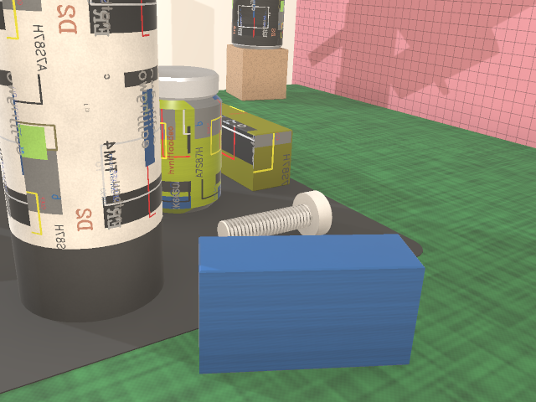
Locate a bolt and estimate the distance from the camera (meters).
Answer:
(298,216), 0.356 meters

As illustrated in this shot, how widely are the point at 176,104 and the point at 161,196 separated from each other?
0.101m

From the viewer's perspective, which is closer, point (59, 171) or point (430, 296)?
point (59, 171)

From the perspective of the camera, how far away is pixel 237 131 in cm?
44.9

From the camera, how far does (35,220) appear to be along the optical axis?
0.824 feet

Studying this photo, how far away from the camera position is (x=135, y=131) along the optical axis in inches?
9.86

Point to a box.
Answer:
(256, 73)

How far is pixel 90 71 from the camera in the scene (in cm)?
22.8

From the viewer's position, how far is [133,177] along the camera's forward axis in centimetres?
25.7

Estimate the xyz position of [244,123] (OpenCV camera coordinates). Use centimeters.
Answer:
(-1.9, -6.5, 46.1)

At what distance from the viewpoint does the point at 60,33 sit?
0.220 metres

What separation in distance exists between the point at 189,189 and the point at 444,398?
0.222 meters

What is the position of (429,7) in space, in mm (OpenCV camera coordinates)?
(203, -243, 694)

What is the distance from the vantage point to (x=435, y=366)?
0.823 feet

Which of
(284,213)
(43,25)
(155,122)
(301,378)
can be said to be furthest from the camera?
(284,213)

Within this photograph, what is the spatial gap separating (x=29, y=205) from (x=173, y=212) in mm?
153

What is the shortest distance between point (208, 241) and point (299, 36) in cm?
72.8

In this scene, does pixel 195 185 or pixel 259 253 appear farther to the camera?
pixel 195 185

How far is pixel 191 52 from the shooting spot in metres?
2.880
